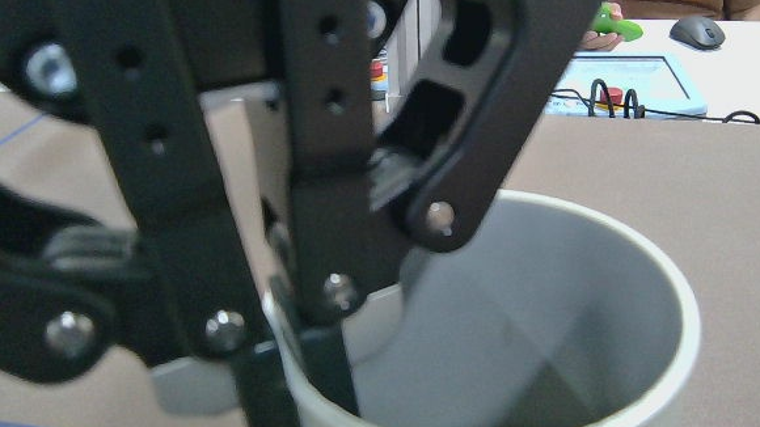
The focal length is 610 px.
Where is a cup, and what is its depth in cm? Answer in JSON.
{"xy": [537, 358], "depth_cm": 17.8}
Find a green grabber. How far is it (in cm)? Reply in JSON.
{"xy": [621, 28], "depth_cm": 101.1}
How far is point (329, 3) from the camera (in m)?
0.085
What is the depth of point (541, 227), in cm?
16.6
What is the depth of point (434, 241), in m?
0.115
